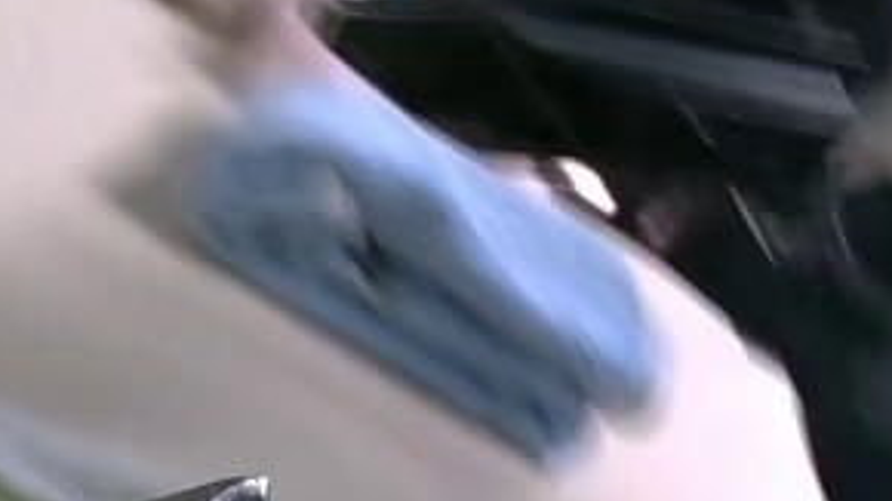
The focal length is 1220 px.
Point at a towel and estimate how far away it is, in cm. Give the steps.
Position in the image: (333, 201)
Edge pixels: (225, 130), (648, 399)
Size in the image = √((648 − 225)² + (399 − 130)²) = 501 px
Actual size ≈ 14.5 cm
Distance from the camera = focal length × actual size / size in the image = 1220 × 14.5 / 501 = 35.3 cm
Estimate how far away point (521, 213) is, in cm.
42.3
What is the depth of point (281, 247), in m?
0.341
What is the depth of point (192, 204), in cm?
33.7
